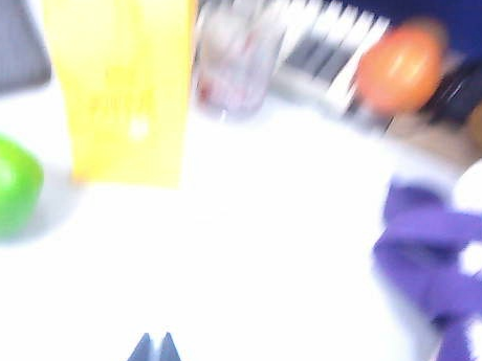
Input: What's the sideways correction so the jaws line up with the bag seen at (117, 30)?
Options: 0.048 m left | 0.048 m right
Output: 0.048 m left
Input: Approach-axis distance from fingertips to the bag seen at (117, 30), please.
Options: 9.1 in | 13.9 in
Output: 9.1 in
